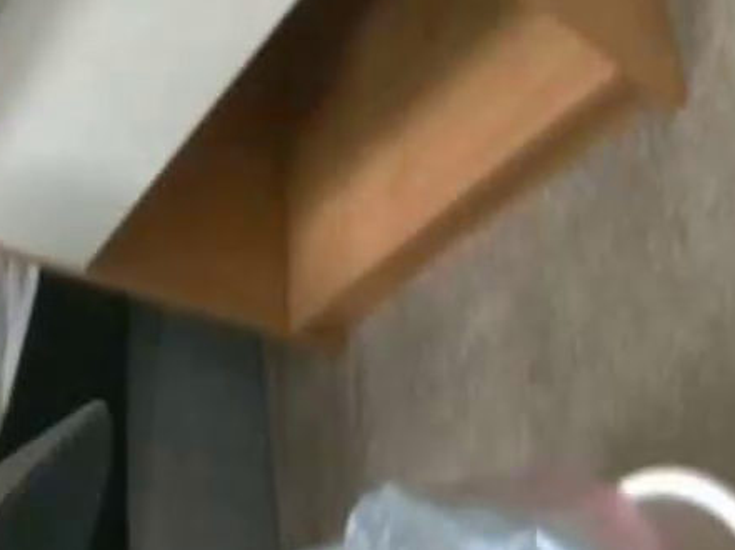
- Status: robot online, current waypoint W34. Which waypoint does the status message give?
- The current waypoint is W34.
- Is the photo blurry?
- Yes, it is blurry.
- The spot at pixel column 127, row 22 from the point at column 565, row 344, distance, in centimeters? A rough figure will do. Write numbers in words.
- Thirty-six centimetres
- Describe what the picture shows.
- A blurry, tilted view shows a wooden piece of furniture with a pale panel above a grey-brown floor, with a clear plastic-looking item and a curved white object at the bottom edge.
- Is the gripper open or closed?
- It can't be told from this photo.
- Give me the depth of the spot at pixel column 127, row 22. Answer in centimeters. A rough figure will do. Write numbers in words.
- Forty-five centimetres
